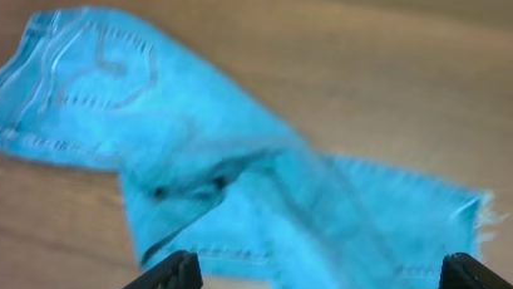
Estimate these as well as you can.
From this vantage point, how far off is the jeans at (285, 202) (centimetres)? -> I'd say 50.6 centimeters.
The jeans at (285, 202) — left of the gripper or not? (yes/no) -> Yes.
